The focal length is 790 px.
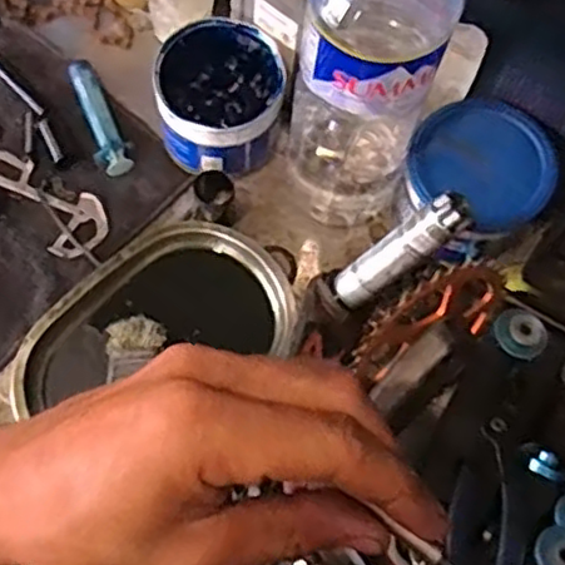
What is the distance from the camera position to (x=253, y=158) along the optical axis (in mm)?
652

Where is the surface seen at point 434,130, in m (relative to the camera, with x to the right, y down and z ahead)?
(0.113, -0.114, 0.599)

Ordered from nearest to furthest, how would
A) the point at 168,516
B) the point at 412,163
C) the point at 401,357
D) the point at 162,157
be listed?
the point at 168,516 → the point at 401,357 → the point at 412,163 → the point at 162,157

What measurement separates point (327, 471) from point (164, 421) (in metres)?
0.05

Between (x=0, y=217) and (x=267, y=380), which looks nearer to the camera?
(x=267, y=380)

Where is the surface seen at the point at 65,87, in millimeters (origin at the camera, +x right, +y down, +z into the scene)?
(-190, -171, 677)

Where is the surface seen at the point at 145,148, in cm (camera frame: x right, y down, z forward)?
(-11.7, -11.5, 67.0)

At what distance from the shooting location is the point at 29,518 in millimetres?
249

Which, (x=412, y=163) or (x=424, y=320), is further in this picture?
(x=412, y=163)

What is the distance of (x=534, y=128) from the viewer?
59.2cm

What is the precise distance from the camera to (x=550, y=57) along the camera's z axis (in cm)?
55.1

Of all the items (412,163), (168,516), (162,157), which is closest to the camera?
(168,516)

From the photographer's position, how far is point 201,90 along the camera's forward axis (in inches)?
26.07

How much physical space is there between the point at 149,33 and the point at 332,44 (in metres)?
0.32

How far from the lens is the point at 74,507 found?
0.788 ft

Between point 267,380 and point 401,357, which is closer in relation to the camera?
point 267,380

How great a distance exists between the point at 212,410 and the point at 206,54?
1.548 feet

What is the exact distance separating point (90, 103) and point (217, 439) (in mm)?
509

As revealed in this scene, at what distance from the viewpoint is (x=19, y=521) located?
0.25 metres

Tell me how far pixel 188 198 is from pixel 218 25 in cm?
14.4

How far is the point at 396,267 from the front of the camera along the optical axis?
0.56 metres

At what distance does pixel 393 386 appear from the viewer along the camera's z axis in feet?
1.75
